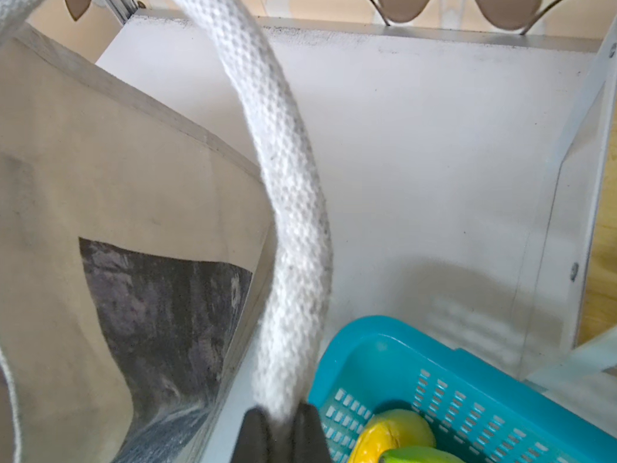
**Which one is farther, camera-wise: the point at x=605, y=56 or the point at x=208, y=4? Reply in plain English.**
The point at x=605, y=56, by depth.

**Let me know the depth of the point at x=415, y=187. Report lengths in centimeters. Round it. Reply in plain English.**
40 centimetres.

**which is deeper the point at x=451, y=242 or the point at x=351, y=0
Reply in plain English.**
The point at x=351, y=0 is the farther one.

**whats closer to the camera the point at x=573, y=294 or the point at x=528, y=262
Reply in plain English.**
The point at x=573, y=294 is nearer.

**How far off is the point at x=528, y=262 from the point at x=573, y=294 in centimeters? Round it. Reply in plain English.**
Roughly 18 centimetres.

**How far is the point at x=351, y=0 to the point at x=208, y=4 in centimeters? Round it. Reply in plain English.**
It's about 50 centimetres.

